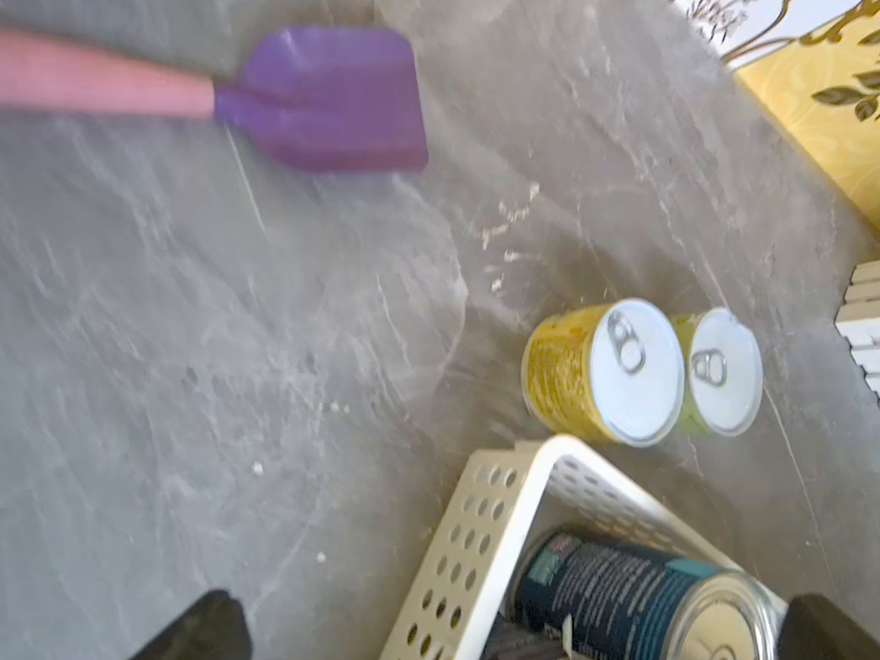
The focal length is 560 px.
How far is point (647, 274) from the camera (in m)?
0.419
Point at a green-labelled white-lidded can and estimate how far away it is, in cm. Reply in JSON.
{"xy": [715, 340], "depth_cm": 35.7}
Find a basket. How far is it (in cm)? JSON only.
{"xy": [530, 487], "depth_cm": 23.8}
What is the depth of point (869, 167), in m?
0.613
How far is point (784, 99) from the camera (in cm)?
55.9
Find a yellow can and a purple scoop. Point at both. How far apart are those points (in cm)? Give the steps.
Yellow can: pixel (603, 361), depth ≈ 30.0 cm
Purple scoop: pixel (324, 98), depth ≈ 28.0 cm
Offset in the image plane ≈ 18.9 cm
Depth offset = 30.0 − 28.0 = 2.0 cm
Distance = √(offset in the image plane² + depth offset²) = √(18.9² + 2.0²) = 19.0 cm
